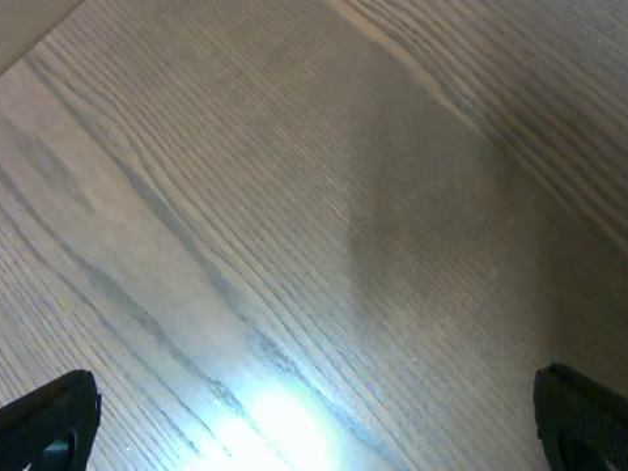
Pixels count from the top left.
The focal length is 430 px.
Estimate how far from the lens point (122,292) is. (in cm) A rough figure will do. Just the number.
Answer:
29
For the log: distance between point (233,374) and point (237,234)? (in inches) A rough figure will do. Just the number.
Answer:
4
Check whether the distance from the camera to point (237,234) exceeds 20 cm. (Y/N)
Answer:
Y
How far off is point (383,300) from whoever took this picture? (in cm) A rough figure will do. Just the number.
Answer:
27
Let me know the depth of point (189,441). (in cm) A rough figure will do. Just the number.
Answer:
27
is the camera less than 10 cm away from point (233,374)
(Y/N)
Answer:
N
